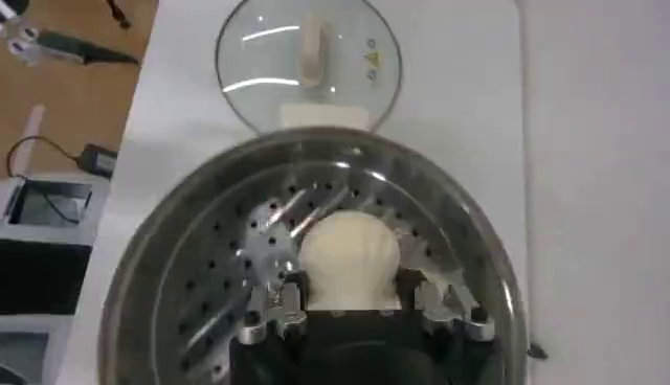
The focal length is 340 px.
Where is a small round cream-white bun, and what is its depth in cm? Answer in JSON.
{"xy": [351, 257], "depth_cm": 19.2}
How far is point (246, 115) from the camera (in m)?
0.499
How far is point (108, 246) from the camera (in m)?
0.442
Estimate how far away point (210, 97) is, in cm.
50.4
